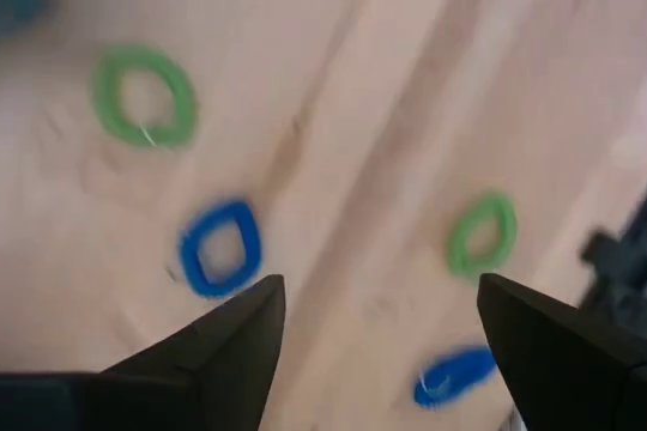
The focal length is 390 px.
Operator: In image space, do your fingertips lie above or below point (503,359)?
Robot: above
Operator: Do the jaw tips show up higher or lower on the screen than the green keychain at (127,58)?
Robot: lower
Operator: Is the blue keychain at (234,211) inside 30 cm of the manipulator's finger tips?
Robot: yes
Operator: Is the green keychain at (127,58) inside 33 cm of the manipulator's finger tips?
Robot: yes
